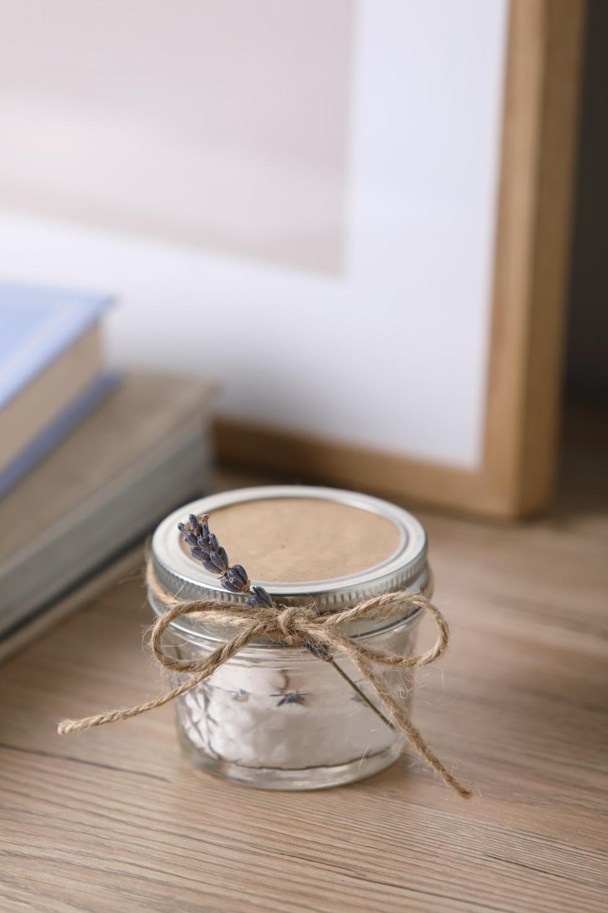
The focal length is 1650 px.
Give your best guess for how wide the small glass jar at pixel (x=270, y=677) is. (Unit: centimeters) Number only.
6.8

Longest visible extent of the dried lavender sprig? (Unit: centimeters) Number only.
7.4

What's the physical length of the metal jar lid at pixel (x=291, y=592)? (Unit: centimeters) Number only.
7.2

